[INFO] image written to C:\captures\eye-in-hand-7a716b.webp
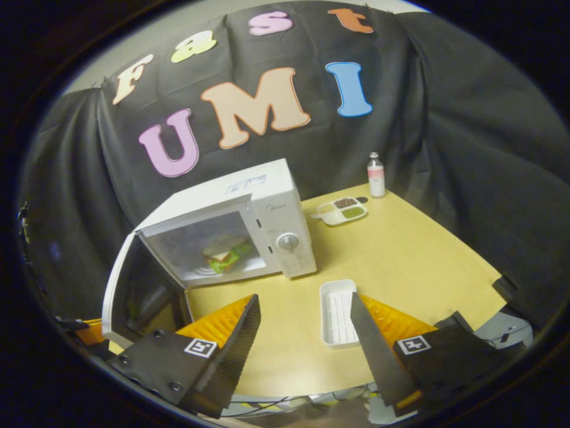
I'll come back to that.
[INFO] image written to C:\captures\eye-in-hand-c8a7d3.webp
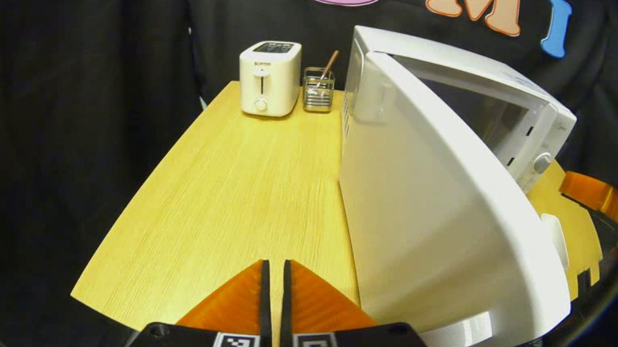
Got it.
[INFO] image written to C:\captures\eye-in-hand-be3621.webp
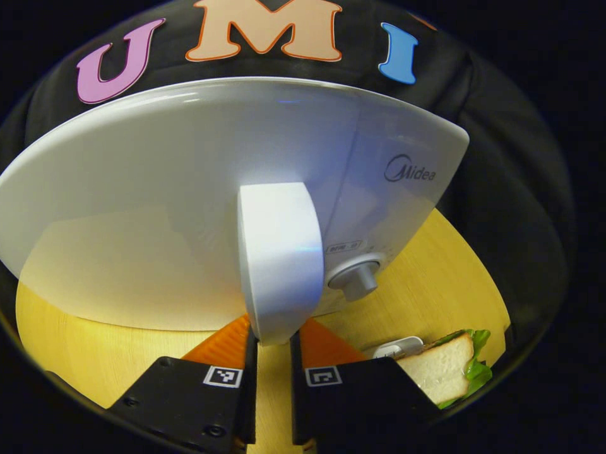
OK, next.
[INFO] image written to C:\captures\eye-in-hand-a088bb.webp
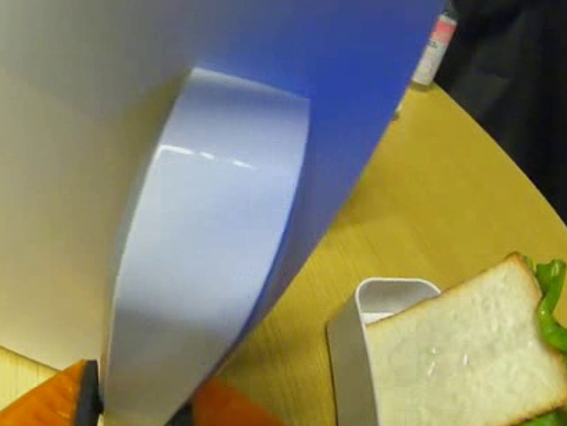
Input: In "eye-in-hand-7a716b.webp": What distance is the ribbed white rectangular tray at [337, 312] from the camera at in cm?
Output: 30.7
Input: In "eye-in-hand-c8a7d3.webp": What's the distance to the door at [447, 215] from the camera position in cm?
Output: 13.6
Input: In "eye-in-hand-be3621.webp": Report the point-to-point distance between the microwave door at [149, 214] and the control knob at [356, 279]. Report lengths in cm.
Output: 11.7
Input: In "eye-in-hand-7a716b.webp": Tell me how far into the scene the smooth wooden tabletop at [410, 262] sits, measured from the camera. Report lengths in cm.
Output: 35.6
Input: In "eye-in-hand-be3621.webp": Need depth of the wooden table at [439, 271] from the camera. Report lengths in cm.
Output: 28.5
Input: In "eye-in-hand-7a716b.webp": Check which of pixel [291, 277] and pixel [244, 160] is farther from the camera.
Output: pixel [244, 160]
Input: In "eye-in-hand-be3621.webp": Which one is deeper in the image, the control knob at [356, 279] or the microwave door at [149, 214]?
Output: control knob
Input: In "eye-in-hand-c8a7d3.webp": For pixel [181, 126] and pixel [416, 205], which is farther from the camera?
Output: pixel [181, 126]
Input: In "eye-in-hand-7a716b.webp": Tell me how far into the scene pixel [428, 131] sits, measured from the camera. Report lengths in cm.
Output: 64.2
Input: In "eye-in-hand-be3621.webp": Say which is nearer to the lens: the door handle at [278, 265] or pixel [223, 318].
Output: door handle at [278, 265]
